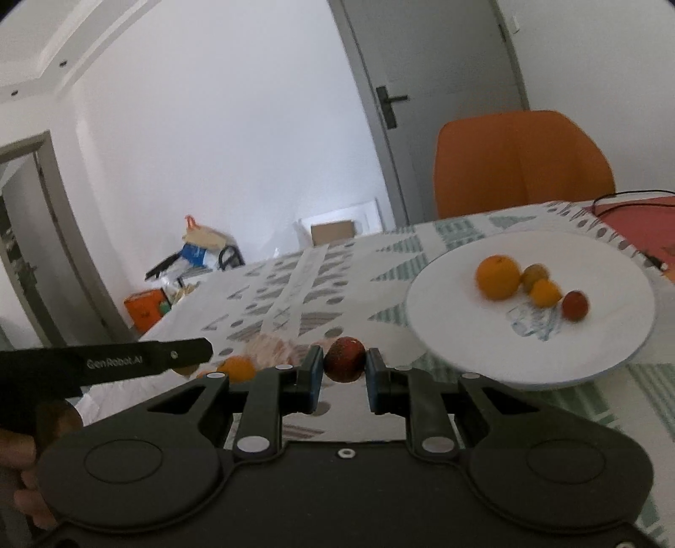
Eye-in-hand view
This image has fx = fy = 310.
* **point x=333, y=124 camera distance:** 1.57 meters
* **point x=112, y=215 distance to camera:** 2.06 meters
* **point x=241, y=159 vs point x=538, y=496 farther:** point x=241, y=159
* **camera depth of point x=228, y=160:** 1.74 meters
